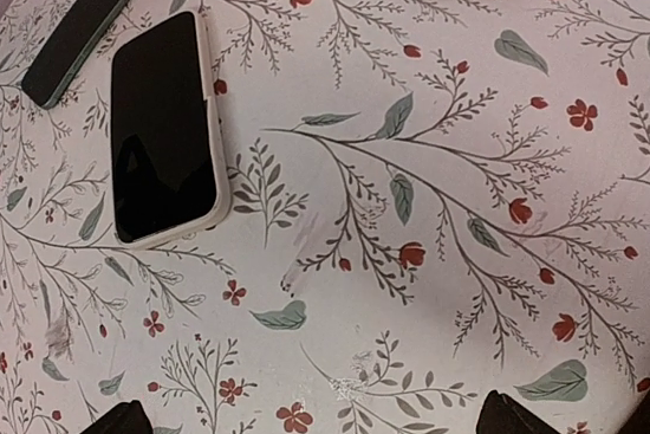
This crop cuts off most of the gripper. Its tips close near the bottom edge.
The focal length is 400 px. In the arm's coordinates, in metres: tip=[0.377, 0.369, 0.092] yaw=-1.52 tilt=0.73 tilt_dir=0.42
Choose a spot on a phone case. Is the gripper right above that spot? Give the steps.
Phone case: pixel (219, 211)
Where the gripper would land: (368, 377)
Gap right in the picture ~ -0.069 m
Gap up in the picture ~ 0.081 m
Picture right, in the arm's axes = (cos(yaw), sin(yaw)) = (cos(-1.52), sin(-1.52)) = (0.051, -0.999)
Picture up, in the arm's axes = (-sin(yaw), cos(yaw)) = (0.999, 0.051)
Move = gap right * picture right + gap up * picture up = -0.069 * (0.051, -0.999) + 0.081 * (0.999, 0.051) = (0.077, 0.073) m
New position = tip + move = (0.377, 0.369) + (0.077, 0.073) = (0.454, 0.442) m
Distance to move = sqrt(0.077**2 + 0.073**2) = 0.106 m
Lined up (within 0.02 m)? 0.106 >= 0.02, so no
